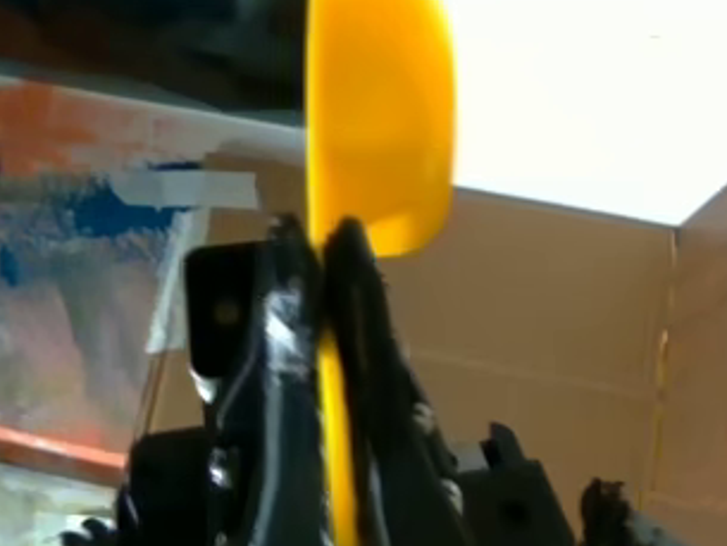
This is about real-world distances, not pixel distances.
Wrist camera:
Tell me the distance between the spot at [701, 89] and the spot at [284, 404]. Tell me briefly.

~0.702 m

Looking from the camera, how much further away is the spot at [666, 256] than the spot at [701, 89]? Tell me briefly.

0.257 m more distance.

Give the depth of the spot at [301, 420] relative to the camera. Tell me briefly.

0.116 m or so.

